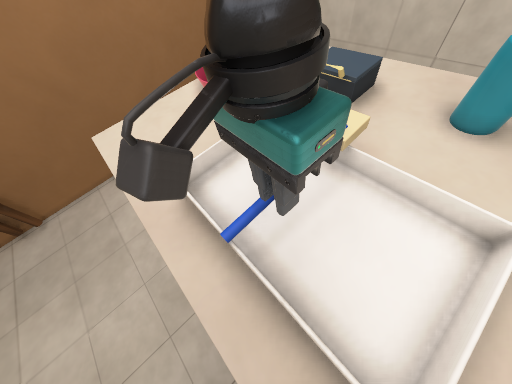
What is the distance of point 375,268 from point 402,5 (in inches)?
66.87

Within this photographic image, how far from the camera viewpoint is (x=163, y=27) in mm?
1239

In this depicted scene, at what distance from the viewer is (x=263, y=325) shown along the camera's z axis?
0.24 meters

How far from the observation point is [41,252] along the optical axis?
1.24 metres

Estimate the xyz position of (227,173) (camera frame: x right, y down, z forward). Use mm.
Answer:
(-55, -36, 383)

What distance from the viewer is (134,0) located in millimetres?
1091

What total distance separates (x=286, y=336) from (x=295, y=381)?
0.04m

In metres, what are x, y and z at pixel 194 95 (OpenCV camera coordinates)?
(-0.182, -0.285, 0.585)

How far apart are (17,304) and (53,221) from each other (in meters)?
0.51

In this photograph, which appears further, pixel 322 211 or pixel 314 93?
pixel 322 211

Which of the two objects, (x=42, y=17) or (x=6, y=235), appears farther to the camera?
(x=6, y=235)

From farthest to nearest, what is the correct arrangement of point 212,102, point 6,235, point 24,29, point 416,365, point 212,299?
point 6,235 → point 24,29 → point 212,299 → point 416,365 → point 212,102

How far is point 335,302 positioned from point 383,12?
1800mm

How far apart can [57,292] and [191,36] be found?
1.76 meters

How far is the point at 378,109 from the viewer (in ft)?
1.40

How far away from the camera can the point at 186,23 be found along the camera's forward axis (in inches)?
51.48

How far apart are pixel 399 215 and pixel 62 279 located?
159.8 centimetres

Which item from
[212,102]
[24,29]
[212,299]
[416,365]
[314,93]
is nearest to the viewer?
[212,102]

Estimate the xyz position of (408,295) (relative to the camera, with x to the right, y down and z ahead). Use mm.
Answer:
(178, 121, 231)

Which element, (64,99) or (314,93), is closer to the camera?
(314,93)

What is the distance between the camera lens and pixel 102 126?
131.2cm

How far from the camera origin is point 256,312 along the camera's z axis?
250 millimetres

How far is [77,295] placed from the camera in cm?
104.3
